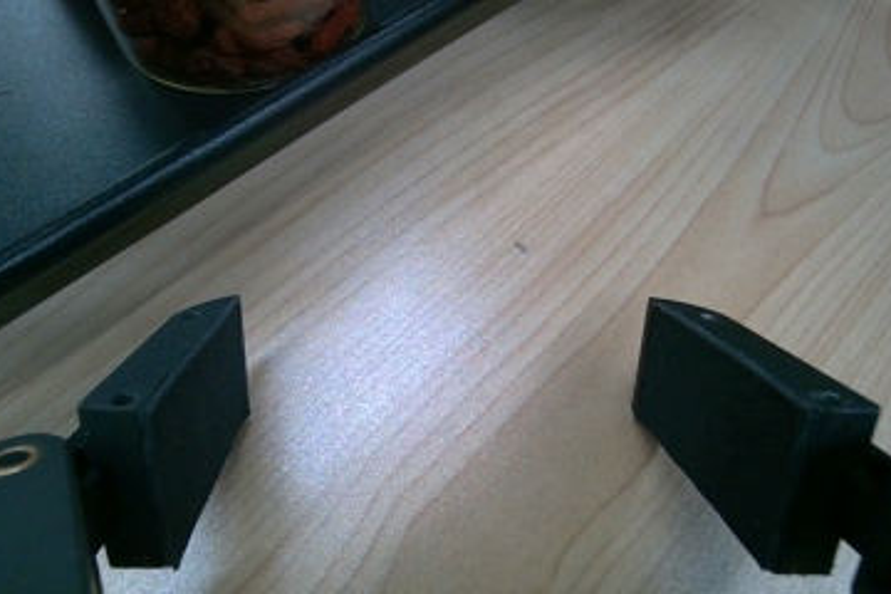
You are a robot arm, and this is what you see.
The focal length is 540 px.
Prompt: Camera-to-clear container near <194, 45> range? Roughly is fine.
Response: 12 centimeters.

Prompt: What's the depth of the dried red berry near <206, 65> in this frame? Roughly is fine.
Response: 12 centimeters.

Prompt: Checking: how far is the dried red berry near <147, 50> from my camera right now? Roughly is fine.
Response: 13 centimeters.

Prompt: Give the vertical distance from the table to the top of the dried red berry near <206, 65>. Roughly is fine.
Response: 2 centimeters.

